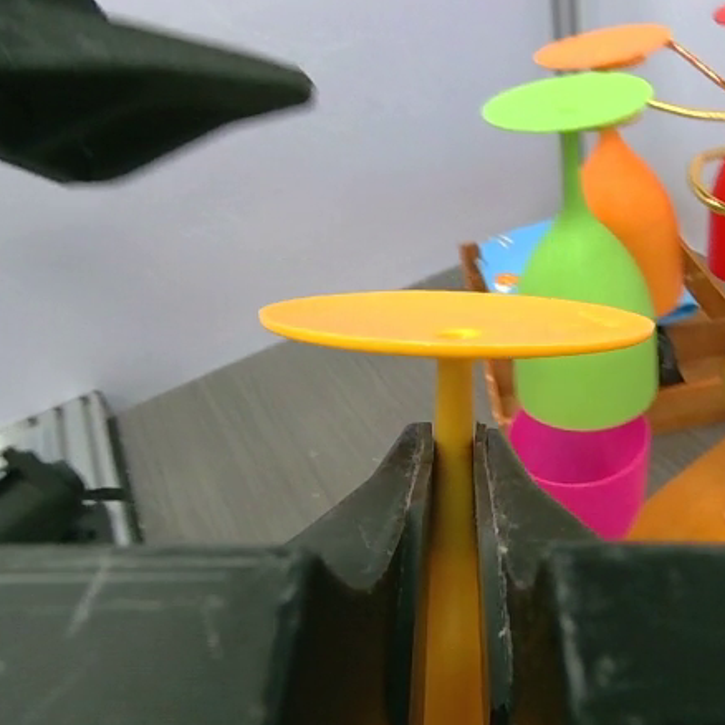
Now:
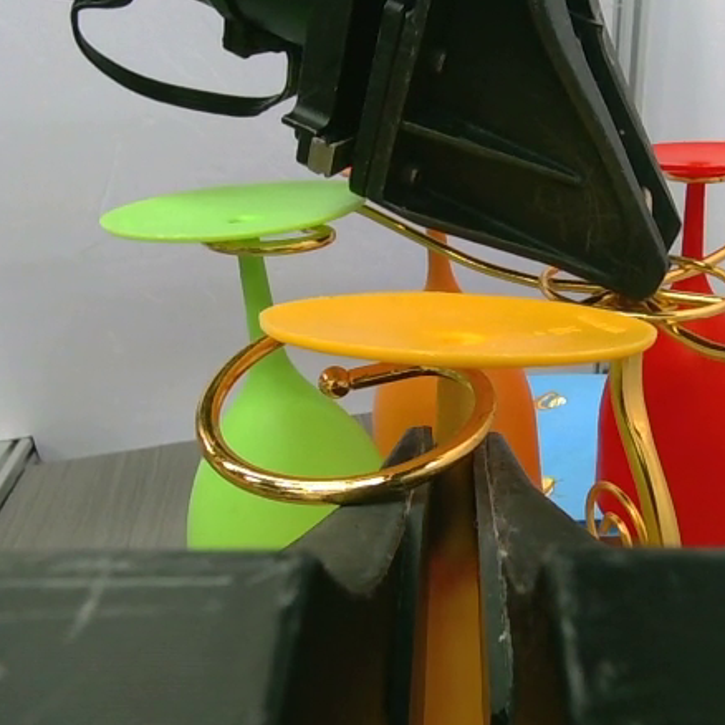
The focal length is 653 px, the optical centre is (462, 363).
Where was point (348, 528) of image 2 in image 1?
on the gripper
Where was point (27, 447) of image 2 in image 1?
[99, 400]
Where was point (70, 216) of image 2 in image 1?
hidden
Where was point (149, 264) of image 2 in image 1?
[176, 199]
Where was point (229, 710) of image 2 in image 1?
on the gripper
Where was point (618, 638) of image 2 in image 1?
on the gripper
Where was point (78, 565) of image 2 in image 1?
on the gripper
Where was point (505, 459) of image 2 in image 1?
on the gripper
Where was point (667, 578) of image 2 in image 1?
on the gripper
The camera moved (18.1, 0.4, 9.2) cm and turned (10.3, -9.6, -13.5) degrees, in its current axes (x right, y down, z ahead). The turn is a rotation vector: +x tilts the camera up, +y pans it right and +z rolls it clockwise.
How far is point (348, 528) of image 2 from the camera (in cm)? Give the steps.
Same point in image 1: it moves with the camera, so can't triangulate
Depth by eye ≈ 8.6 cm
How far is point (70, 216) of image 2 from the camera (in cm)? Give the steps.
Same point in image 1: hidden, so can't triangulate
Depth by eye ≈ 66.7 cm
